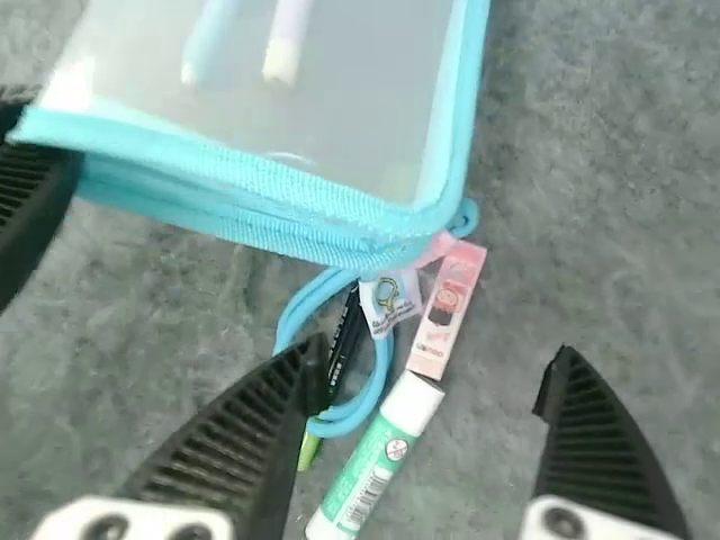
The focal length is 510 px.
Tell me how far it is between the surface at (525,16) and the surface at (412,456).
205 mm.
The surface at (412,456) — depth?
223 mm.
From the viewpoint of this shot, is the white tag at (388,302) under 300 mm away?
Yes.
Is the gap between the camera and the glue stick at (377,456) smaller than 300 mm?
Yes.
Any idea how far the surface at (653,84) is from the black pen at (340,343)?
184 mm.
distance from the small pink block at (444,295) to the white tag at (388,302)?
25 mm.
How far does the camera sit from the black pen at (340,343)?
224 mm.
